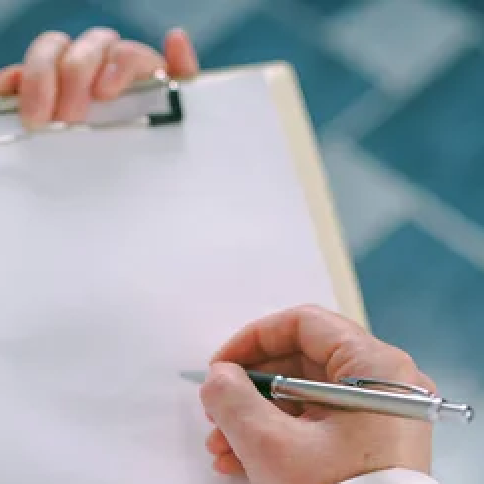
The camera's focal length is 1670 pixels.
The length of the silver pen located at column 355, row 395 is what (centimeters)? 11.7
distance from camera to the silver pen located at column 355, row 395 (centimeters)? 66.1
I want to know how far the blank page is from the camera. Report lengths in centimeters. 70.4
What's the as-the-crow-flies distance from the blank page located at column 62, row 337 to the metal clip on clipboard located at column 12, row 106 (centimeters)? 11.6
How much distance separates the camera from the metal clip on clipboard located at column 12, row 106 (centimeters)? 74.6
